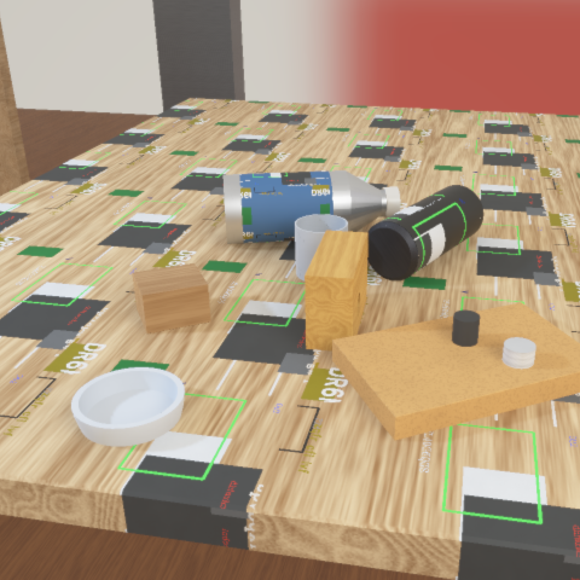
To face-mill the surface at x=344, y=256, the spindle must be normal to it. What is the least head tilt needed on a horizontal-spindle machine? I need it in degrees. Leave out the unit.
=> 90
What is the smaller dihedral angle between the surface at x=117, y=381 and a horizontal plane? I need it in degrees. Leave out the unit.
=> 79
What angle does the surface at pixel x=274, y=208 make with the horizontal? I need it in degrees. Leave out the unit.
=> 73
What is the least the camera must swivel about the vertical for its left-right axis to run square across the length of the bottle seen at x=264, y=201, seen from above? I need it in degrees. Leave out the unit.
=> 86
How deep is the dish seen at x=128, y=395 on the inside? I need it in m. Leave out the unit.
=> 0.013
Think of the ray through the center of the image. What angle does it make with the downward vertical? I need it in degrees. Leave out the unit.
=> 65
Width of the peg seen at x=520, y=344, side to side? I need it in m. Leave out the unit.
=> 0.020
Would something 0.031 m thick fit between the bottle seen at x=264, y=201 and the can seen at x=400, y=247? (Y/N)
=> N
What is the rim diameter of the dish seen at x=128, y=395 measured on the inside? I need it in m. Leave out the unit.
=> 0.058
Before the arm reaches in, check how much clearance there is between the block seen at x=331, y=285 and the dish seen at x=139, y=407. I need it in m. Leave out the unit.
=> 0.099
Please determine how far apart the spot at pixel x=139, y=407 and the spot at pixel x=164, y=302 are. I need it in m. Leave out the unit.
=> 0.106
